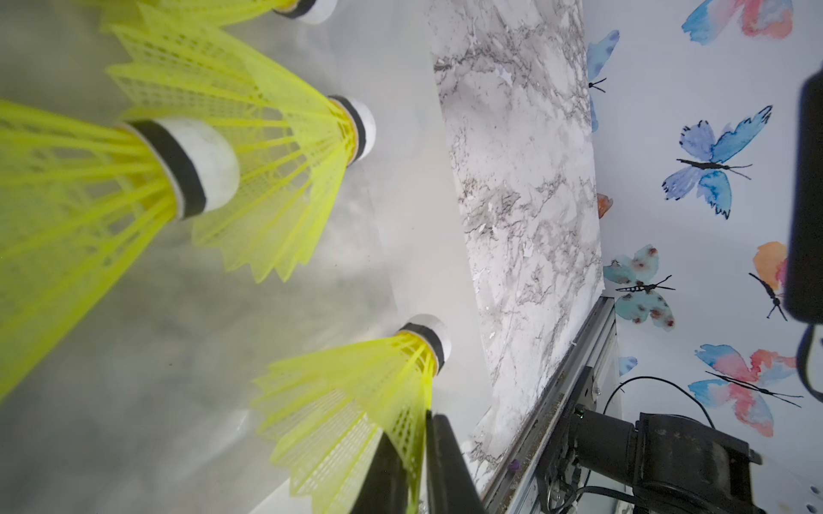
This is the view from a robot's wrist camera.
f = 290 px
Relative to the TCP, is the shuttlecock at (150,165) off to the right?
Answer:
No
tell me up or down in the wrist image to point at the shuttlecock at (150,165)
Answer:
Up
